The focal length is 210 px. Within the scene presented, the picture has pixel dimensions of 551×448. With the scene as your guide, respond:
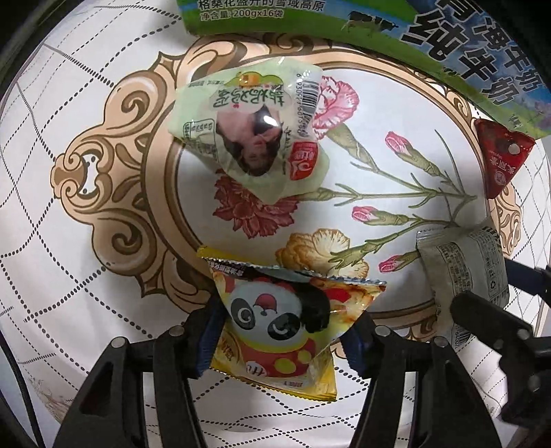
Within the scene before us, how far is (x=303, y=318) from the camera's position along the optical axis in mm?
87

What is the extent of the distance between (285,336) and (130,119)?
14.0cm

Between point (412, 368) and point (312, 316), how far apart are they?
5.2 centimetres

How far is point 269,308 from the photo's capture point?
0.088m

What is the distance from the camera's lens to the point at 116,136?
3.45 inches

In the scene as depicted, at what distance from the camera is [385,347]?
71 millimetres

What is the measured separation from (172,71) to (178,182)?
0.062 meters

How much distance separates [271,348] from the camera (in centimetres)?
9.3

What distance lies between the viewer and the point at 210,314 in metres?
0.084

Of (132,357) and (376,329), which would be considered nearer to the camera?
(132,357)

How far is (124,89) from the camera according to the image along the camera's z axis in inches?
3.03

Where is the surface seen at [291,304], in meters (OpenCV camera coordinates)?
(0.006, 0.030, 0.086)

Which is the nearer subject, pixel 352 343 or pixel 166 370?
pixel 166 370

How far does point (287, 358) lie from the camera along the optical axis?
9.2 cm

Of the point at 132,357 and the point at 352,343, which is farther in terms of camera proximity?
the point at 352,343

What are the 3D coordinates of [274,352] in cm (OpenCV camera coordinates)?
(-0.1, 5.9, 9.3)

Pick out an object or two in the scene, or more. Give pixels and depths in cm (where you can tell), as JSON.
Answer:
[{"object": "snack packet", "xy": [276, 317], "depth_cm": 8.8}, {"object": "flowered worktop", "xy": [103, 276]}]
